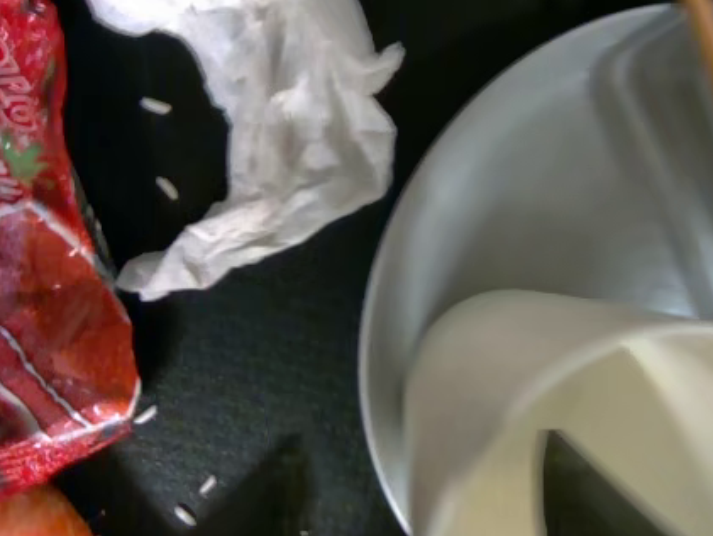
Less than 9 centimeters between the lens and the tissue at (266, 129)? Nope
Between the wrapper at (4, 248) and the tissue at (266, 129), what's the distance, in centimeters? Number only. 6.9
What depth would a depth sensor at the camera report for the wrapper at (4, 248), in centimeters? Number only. 13.8
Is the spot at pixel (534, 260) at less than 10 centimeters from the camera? Nope
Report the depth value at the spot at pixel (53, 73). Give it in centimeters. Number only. 13.4
